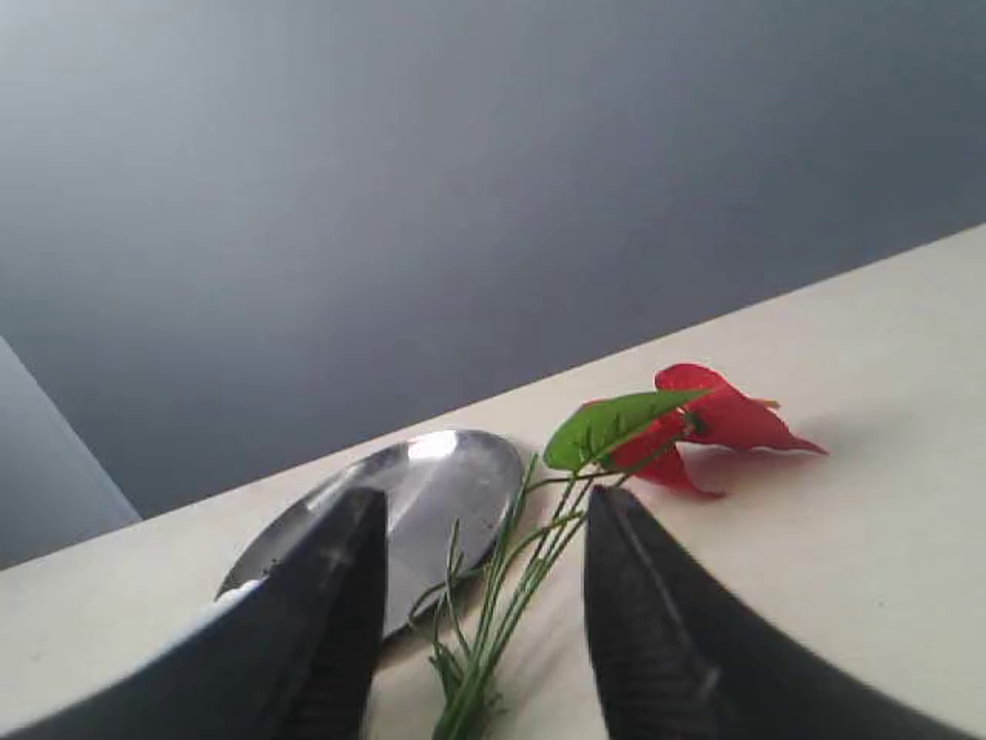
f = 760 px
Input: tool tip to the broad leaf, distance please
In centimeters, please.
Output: I estimate 33.4 cm.
